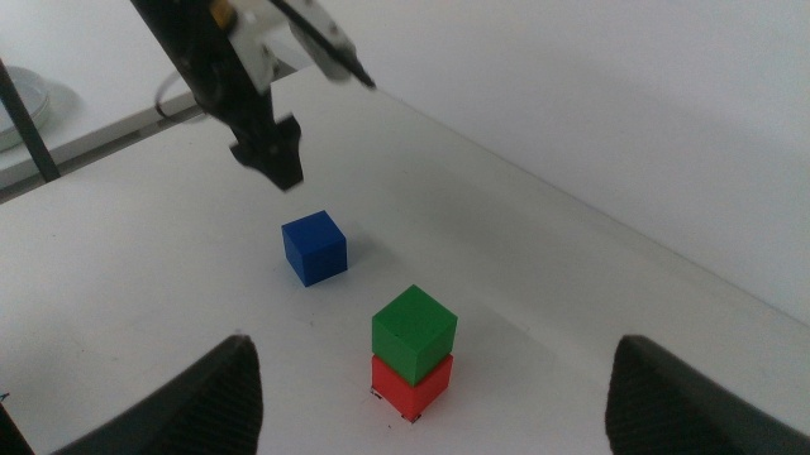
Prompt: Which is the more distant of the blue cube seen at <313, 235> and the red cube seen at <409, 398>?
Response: The blue cube is the more distant one.

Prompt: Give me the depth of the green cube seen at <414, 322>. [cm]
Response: About 45.1 centimeters from the camera.

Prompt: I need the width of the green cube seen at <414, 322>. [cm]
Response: Around 6.5 centimeters across.

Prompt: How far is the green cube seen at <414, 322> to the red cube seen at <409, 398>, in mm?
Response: About 75 millimeters, straight-line.

